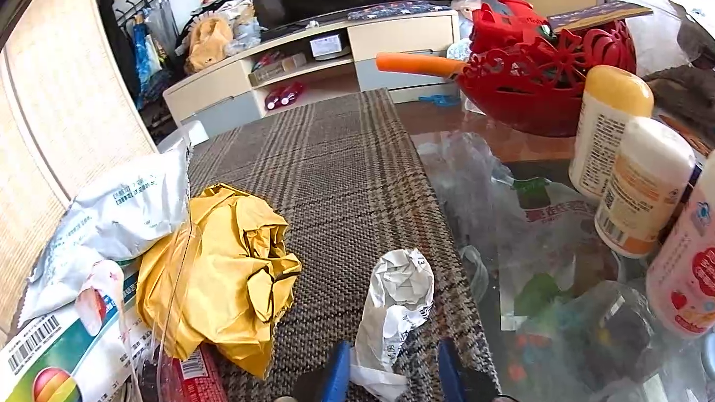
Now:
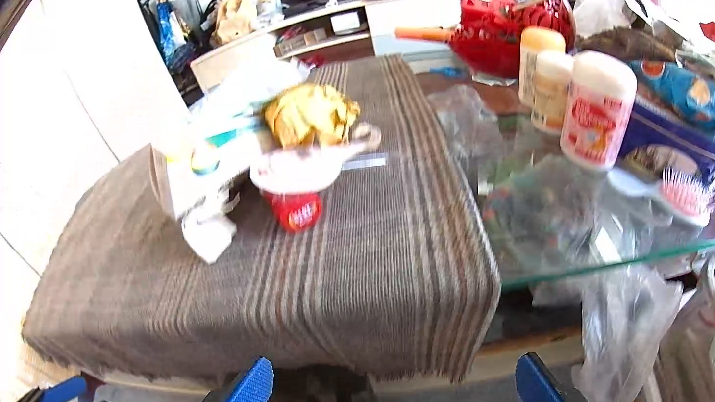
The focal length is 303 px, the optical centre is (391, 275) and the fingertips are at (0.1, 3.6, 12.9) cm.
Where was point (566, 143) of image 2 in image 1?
[662, 297]
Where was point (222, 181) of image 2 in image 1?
out of view
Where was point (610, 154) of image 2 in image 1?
out of view
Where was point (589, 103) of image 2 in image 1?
out of view
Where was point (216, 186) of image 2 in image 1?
out of view
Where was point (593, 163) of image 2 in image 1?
[694, 333]
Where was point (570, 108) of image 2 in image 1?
[688, 253]
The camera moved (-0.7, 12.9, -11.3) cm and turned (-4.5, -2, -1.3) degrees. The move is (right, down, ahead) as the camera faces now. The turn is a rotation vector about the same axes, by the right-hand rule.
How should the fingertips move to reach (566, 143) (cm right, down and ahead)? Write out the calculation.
Match in image 1: (662, 297)
Lens distortion: too large to triangulate
Depth by eye ≈ 22.5 cm
Right of the camera ≈ 16.1 cm
Down from the camera ≈ -12.1 cm
From the fingertips = (right, down, depth) − fingertips = (16.1, -12.1, 22.5) − (0.1, 3.6, 12.9) = (16.0, -15.7, 9.6) cm
Would closing now pinch that exact spot? no
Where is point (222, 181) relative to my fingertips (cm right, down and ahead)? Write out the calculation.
Match in image 1: out of view, so can't triangulate
Depth by eye ≈ 20.3 cm
Right of the camera ≈ -13.3 cm
Down from the camera ≈ -7.4 cm
From the fingertips = (right, down, depth) − fingertips = (-13.3, -7.4, 20.3) − (0.1, 3.6, 12.9) = (-13.4, -11.0, 7.4) cm
Would closing now pinch that exact spot? no
